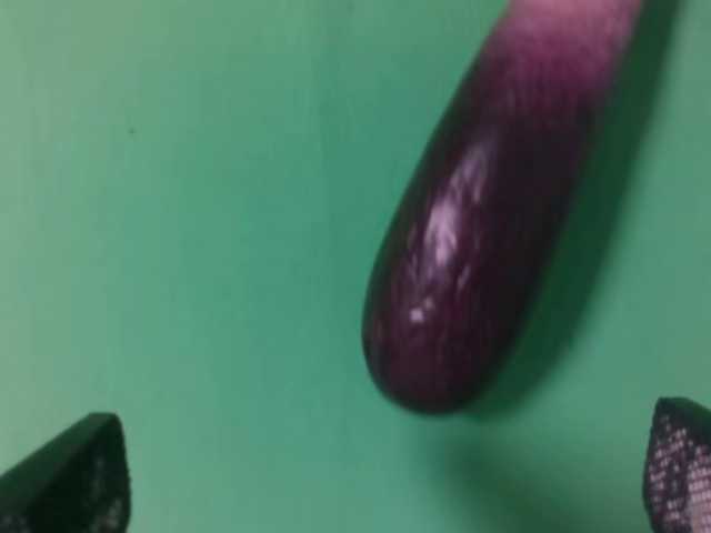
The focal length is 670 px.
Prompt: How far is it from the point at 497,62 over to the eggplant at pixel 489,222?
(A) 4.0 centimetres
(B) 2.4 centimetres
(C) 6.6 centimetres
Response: (A) 4.0 centimetres

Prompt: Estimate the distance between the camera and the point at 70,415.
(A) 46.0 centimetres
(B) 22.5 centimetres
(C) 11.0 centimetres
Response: (B) 22.5 centimetres

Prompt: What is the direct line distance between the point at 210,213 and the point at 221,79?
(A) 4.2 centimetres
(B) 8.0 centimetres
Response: (A) 4.2 centimetres

